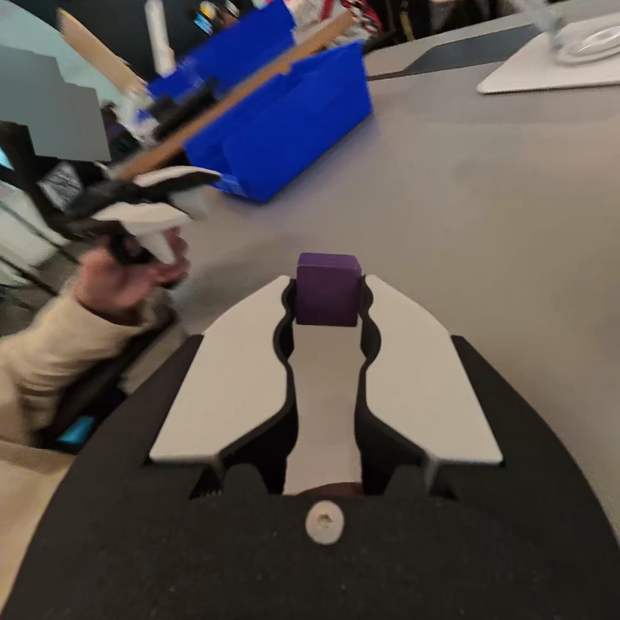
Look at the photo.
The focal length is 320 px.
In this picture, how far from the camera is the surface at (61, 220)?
12.4 inches

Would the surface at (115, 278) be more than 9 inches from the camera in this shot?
Yes

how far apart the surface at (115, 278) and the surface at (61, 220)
2.9 inches

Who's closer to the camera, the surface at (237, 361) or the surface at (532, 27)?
The surface at (237, 361)

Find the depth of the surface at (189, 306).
16.0 inches

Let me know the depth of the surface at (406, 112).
18.8 inches

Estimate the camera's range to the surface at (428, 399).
2.9 inches

